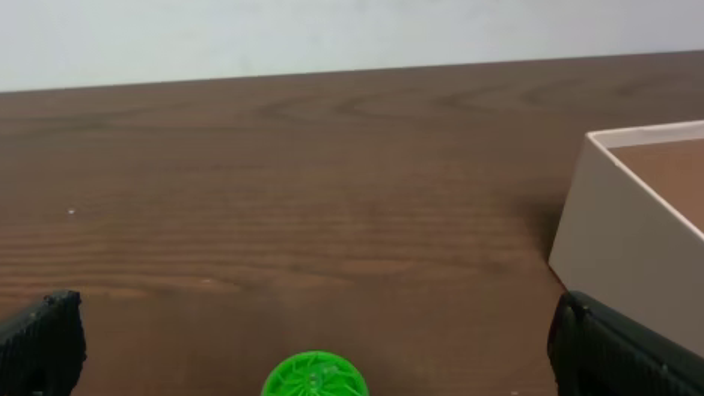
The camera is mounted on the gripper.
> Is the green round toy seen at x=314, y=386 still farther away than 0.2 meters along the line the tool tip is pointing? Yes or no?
no
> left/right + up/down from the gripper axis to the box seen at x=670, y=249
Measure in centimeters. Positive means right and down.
[16.1, 6.5]
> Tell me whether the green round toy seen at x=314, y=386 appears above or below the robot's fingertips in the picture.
below
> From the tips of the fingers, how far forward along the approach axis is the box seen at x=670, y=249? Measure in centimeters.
10.3
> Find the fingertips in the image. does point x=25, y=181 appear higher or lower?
higher
